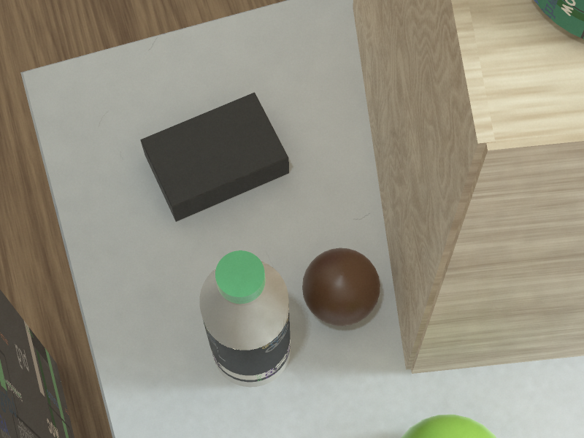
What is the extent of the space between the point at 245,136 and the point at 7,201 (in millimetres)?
971

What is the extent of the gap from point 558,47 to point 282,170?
0.399 meters

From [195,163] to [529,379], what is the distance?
0.296 meters

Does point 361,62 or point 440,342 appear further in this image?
point 361,62

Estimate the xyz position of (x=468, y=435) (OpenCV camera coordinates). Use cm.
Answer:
(11.5, 14.2, 74.0)

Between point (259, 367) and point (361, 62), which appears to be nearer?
point (259, 367)

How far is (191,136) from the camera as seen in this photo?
2.859ft

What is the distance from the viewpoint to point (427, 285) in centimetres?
67.7

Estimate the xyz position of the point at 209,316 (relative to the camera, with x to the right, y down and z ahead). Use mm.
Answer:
(-52, 62, 719)

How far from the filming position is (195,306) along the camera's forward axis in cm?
85.0

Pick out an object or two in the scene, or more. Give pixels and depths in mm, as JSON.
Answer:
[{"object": "box", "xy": [215, 156], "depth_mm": 865}, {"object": "ball", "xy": [341, 287], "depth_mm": 796}]

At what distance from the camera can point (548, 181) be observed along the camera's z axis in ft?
1.714

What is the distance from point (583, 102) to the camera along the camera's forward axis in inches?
19.39

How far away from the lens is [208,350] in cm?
83.6

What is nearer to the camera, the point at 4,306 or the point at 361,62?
the point at 361,62

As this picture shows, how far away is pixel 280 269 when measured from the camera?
0.860 meters

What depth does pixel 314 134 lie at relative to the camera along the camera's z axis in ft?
2.965

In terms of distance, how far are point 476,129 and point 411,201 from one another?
225mm
